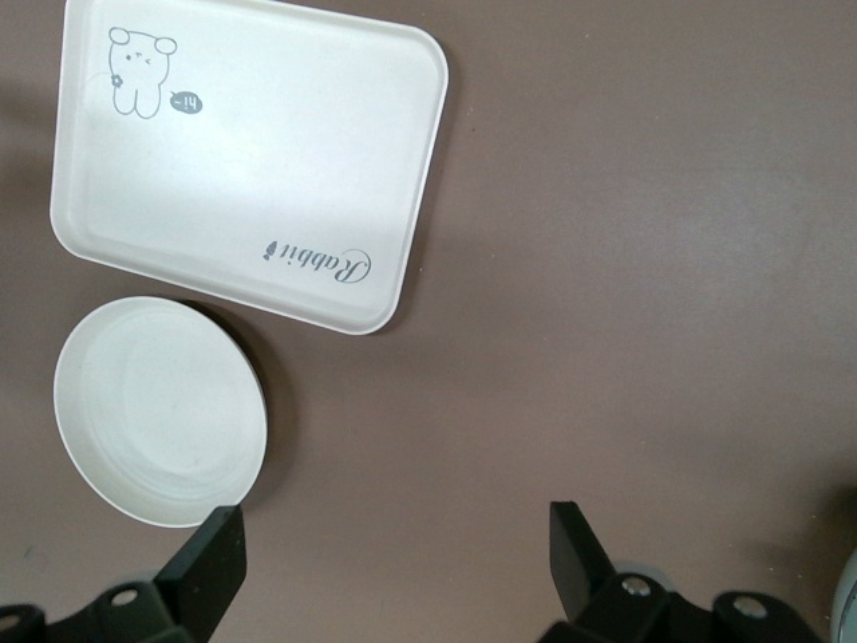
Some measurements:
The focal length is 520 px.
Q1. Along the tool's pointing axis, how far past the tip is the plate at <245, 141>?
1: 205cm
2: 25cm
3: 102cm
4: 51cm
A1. 2

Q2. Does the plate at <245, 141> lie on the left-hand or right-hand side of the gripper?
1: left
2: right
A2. 1

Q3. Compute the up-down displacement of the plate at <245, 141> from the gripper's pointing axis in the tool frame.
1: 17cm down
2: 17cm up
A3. 2

